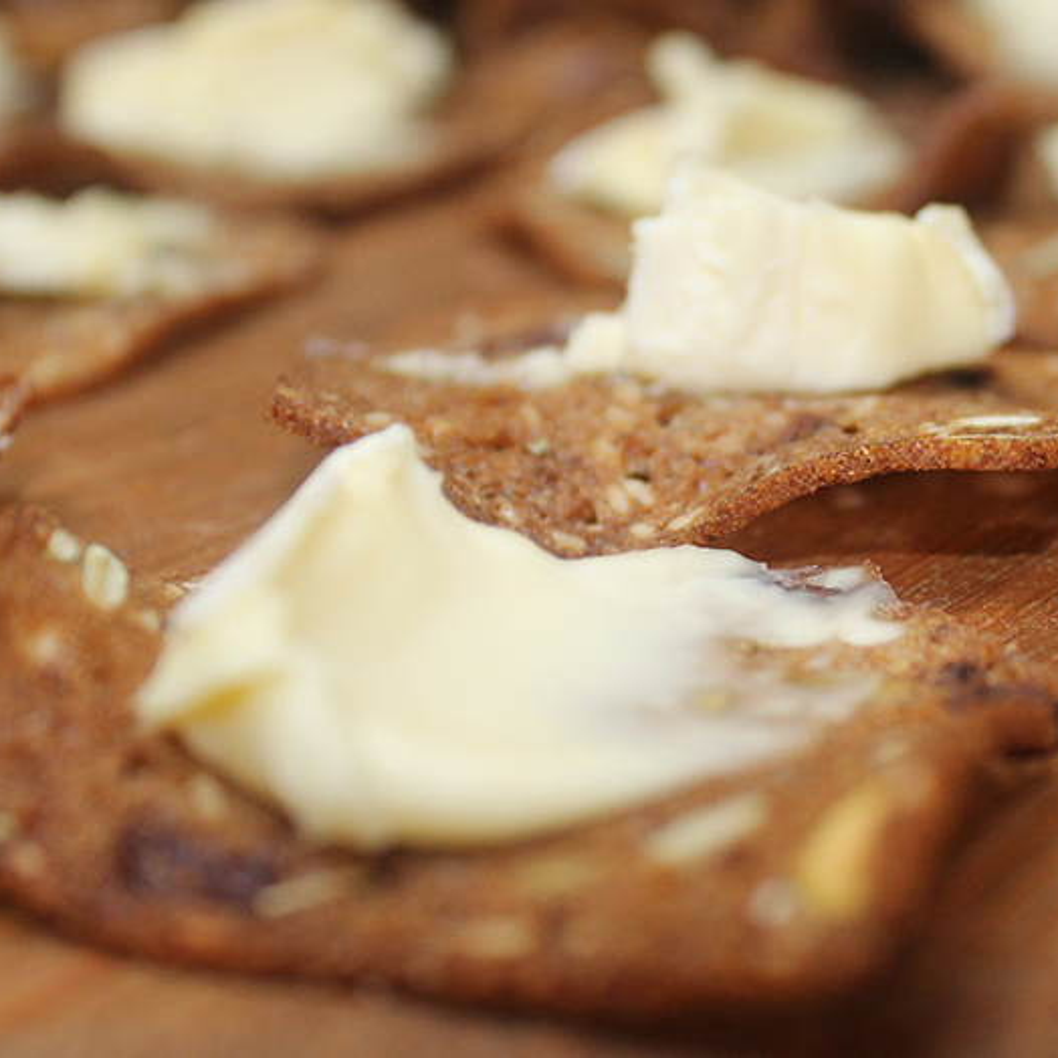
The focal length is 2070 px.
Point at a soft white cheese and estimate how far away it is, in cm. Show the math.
Pixel: (483, 663)
Endpoints: (162, 657), (871, 681)
Apparent span = sqrt((871 - 162)^2 + (681 - 657)^2) = 709 px
Real span ≈ 3.3 cm
Depth = focal length * real span / apparent span = 2070 * 3.3 / 709 = 9.6 cm
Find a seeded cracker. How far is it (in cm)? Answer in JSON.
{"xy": [396, 915], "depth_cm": 8.8}
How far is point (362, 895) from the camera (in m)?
0.089
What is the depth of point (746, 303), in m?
0.128
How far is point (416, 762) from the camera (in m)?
0.090
